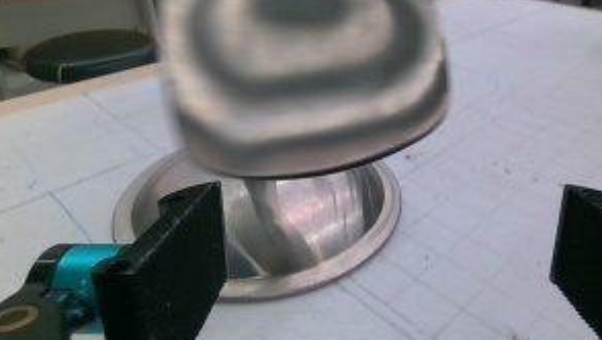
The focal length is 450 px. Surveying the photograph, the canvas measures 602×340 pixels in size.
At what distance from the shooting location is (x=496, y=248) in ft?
0.659

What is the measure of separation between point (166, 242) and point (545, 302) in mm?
161

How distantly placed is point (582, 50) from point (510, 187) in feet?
1.006

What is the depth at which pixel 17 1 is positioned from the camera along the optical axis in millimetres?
1683

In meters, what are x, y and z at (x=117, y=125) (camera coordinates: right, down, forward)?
(-0.127, -0.030, 0.327)

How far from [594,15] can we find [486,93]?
1.167ft

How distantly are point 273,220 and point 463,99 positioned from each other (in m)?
0.207

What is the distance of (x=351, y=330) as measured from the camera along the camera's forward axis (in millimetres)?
168

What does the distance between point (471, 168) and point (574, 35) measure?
0.351 m

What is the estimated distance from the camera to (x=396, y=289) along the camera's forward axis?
18.4 centimetres

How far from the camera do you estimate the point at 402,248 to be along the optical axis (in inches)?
8.06

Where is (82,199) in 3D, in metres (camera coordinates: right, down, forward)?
(-0.117, 0.016, 0.252)

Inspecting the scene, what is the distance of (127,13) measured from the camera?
185.9cm

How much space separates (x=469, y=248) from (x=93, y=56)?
43.72 inches

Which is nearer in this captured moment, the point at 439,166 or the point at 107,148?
the point at 439,166

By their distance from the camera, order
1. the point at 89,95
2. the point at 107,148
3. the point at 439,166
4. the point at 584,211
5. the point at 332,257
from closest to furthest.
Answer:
the point at 584,211 → the point at 332,257 → the point at 439,166 → the point at 107,148 → the point at 89,95

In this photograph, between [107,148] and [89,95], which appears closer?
[107,148]

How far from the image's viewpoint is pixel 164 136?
1.020 feet

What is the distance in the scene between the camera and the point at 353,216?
0.224m

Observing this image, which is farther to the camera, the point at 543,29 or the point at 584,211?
the point at 543,29

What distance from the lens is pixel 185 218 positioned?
87mm

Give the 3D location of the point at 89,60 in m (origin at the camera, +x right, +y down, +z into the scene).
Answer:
(-0.486, -0.252, 1.091)

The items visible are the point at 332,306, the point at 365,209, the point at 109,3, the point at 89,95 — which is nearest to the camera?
the point at 332,306
